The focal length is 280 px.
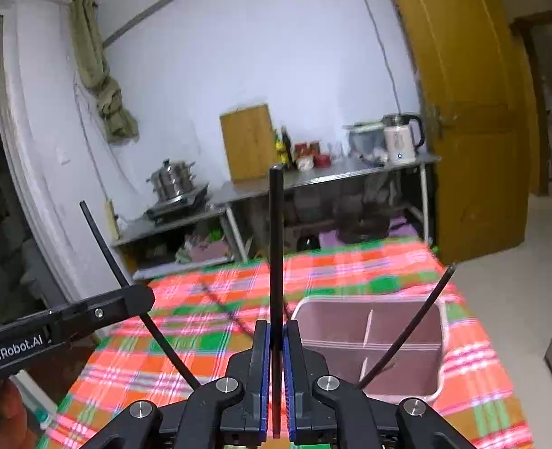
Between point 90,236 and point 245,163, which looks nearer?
point 90,236

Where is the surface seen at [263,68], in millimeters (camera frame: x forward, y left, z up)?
(1508, 71, 959)

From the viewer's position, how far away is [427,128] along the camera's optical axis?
125.3cm

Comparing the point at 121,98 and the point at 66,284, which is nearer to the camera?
the point at 66,284

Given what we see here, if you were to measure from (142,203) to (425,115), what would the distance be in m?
1.84

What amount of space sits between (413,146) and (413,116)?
0.496 feet

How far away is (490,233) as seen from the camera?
55.45 inches

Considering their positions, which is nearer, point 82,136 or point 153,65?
point 82,136

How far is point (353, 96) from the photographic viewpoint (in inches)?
60.14

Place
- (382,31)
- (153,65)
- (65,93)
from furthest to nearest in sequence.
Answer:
(153,65) > (382,31) > (65,93)

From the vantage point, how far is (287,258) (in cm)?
68.0

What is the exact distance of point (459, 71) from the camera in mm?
1089

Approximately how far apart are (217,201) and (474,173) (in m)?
1.44

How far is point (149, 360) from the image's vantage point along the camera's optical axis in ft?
1.41

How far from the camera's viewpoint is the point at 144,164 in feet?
5.69

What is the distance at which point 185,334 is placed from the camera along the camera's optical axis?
1.571 ft

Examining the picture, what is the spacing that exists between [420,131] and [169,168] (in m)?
1.30

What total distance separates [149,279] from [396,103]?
1876 millimetres

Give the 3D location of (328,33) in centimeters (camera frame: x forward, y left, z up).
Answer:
(139.5, -31.7, 119.0)

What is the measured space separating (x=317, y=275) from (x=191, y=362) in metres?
0.31

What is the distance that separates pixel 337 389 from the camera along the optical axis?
0.230 ft

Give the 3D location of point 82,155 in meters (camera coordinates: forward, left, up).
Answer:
(1.262, 1.081, 0.425)

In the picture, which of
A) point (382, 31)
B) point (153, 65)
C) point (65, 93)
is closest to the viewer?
point (65, 93)
